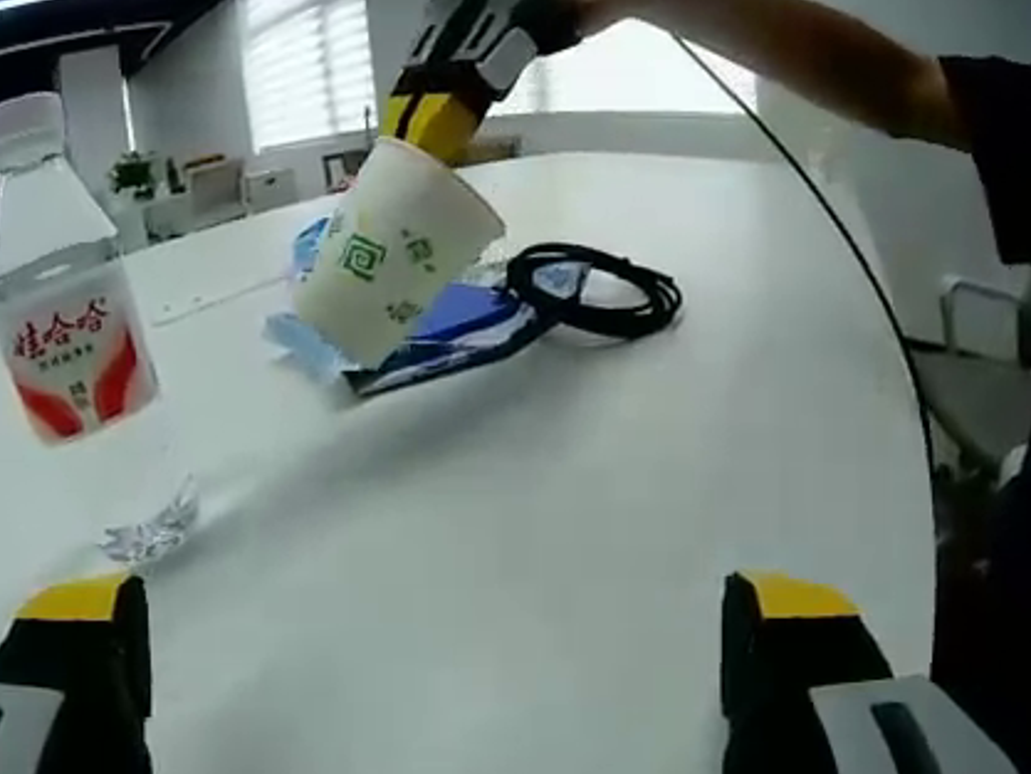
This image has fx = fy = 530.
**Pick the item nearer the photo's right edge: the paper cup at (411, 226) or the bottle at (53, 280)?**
the paper cup

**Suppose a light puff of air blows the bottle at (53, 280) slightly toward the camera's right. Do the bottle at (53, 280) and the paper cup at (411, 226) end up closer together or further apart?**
closer together

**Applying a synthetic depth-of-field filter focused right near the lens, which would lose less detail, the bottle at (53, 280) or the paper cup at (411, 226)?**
the bottle

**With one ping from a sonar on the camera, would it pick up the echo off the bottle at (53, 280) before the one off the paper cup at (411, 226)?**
yes

